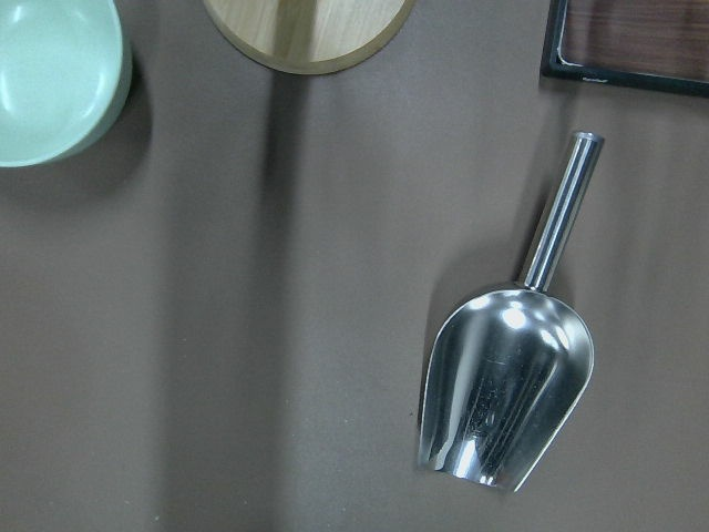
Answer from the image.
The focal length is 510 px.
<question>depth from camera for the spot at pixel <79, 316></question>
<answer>35.7 cm.</answer>
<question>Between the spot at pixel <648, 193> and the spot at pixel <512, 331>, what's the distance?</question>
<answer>13.5 cm.</answer>
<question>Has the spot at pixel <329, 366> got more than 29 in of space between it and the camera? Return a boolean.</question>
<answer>False</answer>
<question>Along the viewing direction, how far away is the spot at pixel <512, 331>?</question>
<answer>32.7 cm.</answer>
